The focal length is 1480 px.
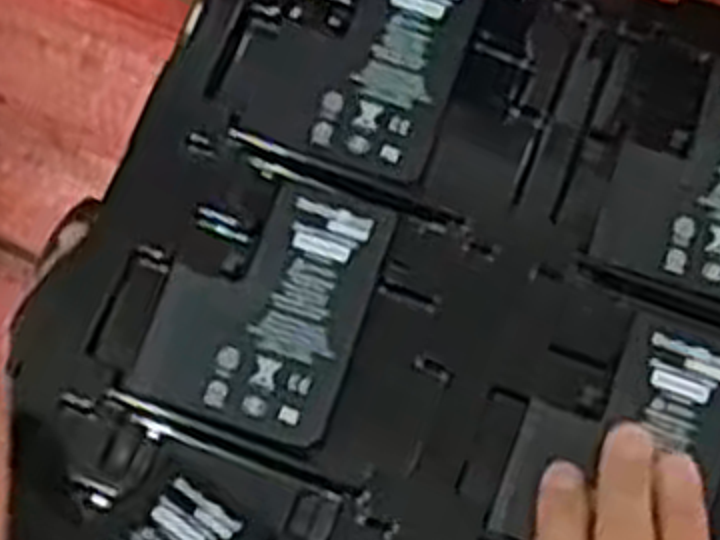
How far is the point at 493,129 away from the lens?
52.1cm

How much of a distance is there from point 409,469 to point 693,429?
9.5 centimetres

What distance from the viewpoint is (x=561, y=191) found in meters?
0.515

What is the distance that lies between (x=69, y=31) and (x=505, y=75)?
599 millimetres

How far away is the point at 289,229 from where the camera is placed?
508 mm

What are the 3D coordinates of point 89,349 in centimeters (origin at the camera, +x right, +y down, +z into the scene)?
(-9.0, 2.6, 49.3)

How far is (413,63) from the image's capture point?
0.529 metres

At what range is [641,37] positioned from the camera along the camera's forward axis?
0.533 m

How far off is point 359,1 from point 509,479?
18.0cm

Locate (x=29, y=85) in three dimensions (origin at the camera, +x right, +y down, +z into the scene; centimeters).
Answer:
(-23.7, -13.3, 105.8)

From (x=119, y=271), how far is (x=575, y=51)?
0.585ft

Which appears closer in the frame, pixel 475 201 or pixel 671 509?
pixel 671 509

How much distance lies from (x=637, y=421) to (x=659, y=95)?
0.120m

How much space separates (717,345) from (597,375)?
4.2 cm

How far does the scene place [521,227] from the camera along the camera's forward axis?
0.510 meters

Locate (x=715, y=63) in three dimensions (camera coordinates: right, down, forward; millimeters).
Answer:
(129, -75, 532)

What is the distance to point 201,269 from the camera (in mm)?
504

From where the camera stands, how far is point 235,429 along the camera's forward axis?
0.490m

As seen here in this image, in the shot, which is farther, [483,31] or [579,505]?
[483,31]

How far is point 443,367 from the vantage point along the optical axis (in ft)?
1.632

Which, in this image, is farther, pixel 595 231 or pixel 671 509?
pixel 595 231
